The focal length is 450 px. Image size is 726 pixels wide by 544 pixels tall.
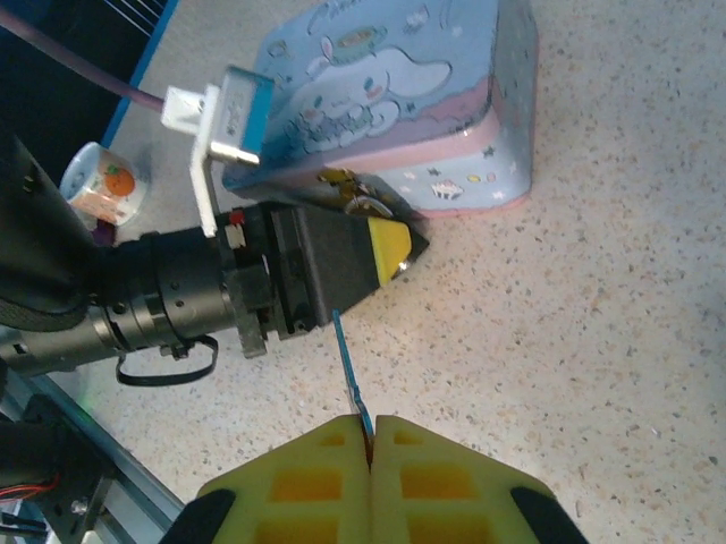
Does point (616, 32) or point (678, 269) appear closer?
point (678, 269)

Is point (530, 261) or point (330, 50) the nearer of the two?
point (530, 261)

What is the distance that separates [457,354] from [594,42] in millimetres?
191

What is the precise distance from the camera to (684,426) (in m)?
0.170

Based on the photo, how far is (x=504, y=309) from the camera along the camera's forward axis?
0.741 feet

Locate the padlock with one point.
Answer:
(361, 205)

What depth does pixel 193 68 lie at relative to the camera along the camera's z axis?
55.8 centimetres

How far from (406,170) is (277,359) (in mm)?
161

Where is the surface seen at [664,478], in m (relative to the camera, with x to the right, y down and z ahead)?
(0.115, 0.078, 0.168)

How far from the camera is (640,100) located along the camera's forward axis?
222mm

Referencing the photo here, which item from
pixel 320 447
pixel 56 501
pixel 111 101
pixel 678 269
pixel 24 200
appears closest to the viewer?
pixel 320 447

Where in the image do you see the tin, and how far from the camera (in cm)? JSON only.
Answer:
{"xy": [454, 102], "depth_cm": 19.0}

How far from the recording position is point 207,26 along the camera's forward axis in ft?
1.905

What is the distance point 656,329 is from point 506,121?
0.110 m

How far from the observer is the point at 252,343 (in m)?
0.196

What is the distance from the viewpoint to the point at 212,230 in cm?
19.7

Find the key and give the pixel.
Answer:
[349,365]

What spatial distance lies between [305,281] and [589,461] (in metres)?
0.146

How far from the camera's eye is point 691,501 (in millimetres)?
162

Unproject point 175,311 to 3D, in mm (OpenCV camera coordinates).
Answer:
(-88, 16, 206)
